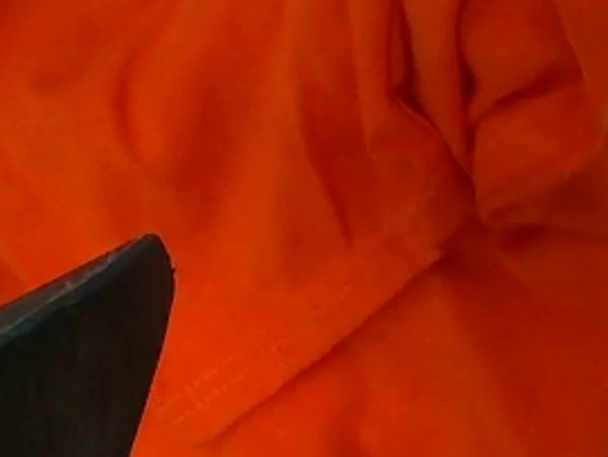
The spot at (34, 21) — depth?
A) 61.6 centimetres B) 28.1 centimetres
B) 28.1 centimetres
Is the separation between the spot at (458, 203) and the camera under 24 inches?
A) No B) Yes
B) Yes
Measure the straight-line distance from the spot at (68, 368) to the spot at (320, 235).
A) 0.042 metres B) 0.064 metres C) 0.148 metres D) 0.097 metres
C) 0.148 metres
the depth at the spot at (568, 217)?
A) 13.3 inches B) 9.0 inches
B) 9.0 inches
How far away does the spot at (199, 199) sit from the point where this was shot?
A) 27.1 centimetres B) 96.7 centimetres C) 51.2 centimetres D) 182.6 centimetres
A) 27.1 centimetres
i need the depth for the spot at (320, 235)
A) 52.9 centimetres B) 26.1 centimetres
B) 26.1 centimetres
